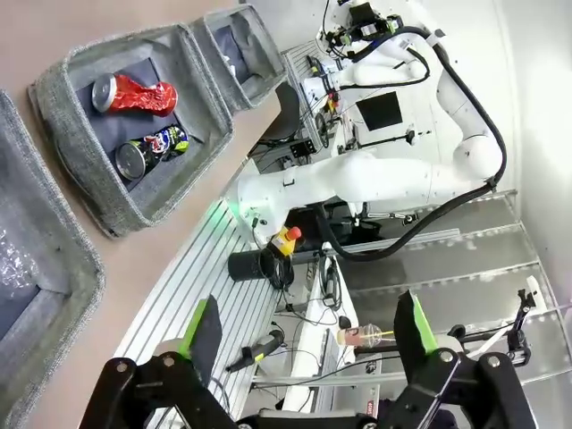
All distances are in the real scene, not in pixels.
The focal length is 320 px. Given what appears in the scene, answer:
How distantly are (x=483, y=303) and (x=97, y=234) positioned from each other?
321.3 centimetres

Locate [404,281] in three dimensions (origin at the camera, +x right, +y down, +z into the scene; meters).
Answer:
(1.244, 0.681, 3.336)

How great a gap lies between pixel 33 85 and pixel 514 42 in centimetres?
368.6

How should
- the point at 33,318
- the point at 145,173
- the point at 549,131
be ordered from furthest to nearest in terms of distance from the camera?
the point at 549,131
the point at 145,173
the point at 33,318

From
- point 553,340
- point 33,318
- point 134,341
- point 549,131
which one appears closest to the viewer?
point 33,318

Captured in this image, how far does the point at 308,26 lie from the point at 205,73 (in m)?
3.168

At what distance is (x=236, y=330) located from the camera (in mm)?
813

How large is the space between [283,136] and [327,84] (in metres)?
0.645

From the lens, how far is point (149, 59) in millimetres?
448

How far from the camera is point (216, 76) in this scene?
56.7 cm

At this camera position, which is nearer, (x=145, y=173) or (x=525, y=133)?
(x=145, y=173)

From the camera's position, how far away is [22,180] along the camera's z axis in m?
0.219

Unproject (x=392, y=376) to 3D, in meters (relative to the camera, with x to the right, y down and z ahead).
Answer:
(0.251, 0.385, 0.702)

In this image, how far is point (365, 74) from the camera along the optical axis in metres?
1.772

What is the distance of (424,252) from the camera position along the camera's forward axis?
3495mm

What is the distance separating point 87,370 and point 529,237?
432.1cm

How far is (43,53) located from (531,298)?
85.4 centimetres

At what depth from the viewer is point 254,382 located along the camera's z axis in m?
0.811

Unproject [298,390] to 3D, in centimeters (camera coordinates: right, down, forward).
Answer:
(2.3, 49.9, 85.7)

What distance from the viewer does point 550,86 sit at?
1.956m

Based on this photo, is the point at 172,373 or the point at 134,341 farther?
the point at 134,341

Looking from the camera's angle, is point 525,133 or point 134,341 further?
point 525,133

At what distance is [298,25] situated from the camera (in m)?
3.061
